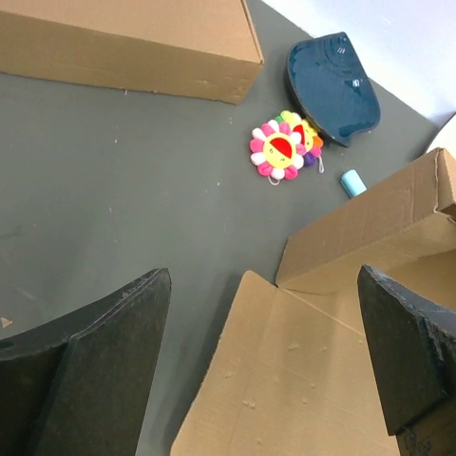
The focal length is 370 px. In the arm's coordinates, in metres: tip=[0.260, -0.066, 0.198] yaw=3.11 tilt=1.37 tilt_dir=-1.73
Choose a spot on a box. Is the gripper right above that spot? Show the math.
Box: at (186, 47)
Where the gripper would land: (140, 341)
Offset right in the picture ≈ -0.015 m (measured in the arm's xy plane; from this camera angle, the point appears right of the landing spot)
Offset up in the picture ≈ 0.252 m
Picture right, in the arm's axes = (cos(yaw), sin(yaw)) = (cos(3.11), sin(3.11)) = (-1.000, 0.032)
Picture up, in the arm's axes = (-sin(yaw), cos(yaw)) = (-0.032, -1.000)
Move = offset right × picture right + offset up × picture up = -0.015 × (-1.000, 0.032) + 0.252 × (-0.032, -1.000) = (0.007, -0.252) m
Target = tip + move = (0.260, -0.066) + (0.007, -0.252) = (0.267, -0.318) m
Distance to move = √(0.007² + (-0.252)²) = 0.252 m
Lined up (within 0.02 m)? 0.252 ≥ 0.02, so no
